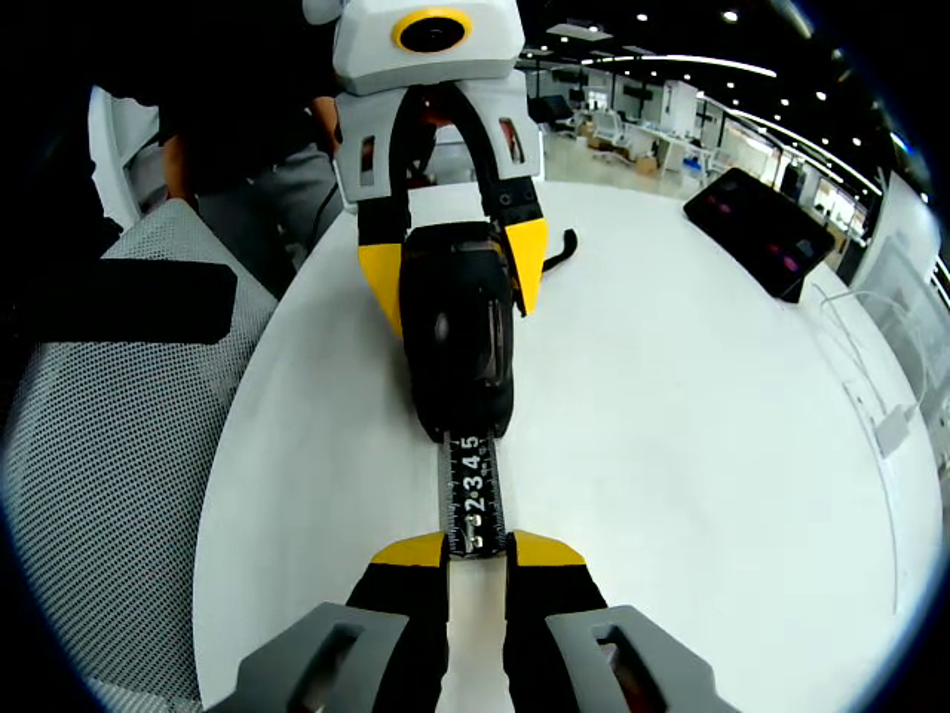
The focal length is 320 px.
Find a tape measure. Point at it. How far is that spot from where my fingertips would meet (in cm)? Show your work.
Where the fingertips would meet: pixel (488, 520), depth ≈ 12.5 cm
Tape measure: pixel (477, 534), depth ≈ 11.2 cm
Forward = object depth − fingertip depth = 11.2 − 12.5 = -1.3 cm
Right of the fingertips ≈ -0.5 cm
Down from the fingertips ≈ 0.0 cm
Total distance = √(forward² + right² + down²) = √((-1.3)² + (-0.5)² + 0.0²) = 1.4 cm
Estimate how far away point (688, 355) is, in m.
0.179
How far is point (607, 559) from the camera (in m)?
0.113
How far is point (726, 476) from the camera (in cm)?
12.7
